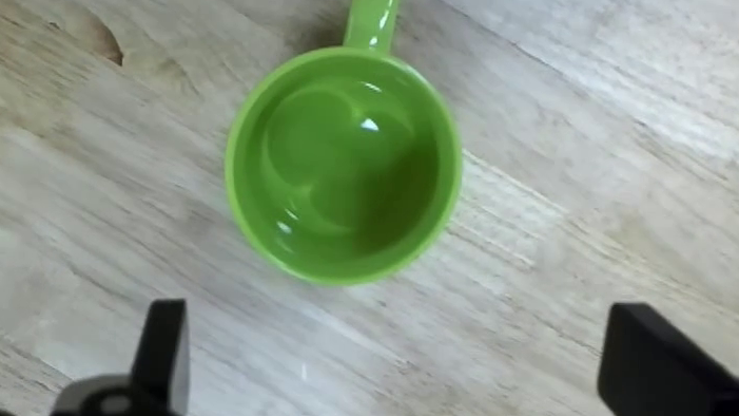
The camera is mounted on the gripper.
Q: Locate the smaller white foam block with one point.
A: Not visible
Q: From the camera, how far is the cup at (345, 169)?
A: Approximately 36.3 cm
